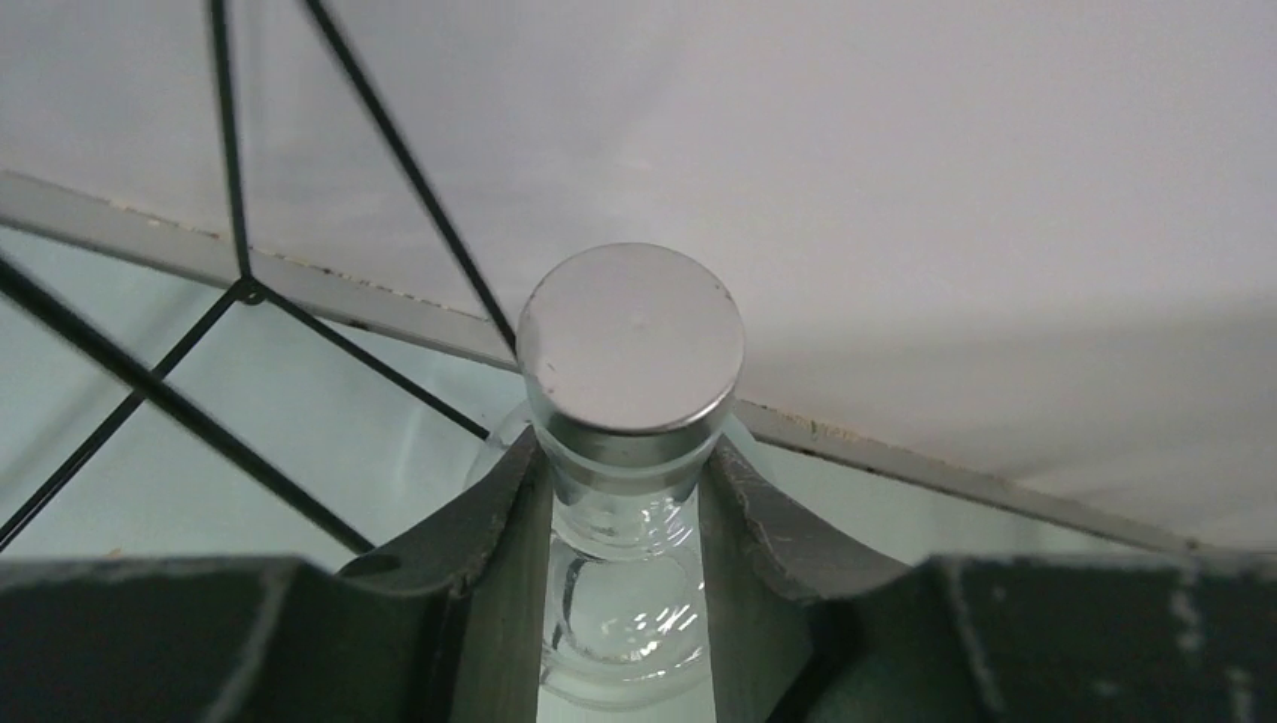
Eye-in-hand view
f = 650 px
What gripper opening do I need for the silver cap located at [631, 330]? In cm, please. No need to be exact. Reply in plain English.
My estimate is 3 centimetres.
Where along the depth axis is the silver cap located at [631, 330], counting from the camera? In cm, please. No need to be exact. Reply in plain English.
9 centimetres or so.
